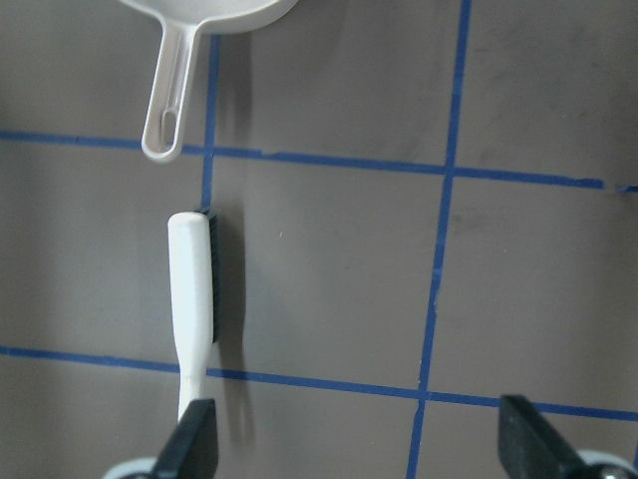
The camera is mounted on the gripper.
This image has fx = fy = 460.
Is the dustpan handle @ (162, 139) less than 20 centimeters from where the fingers end?
1) No
2) Yes
Answer:
1
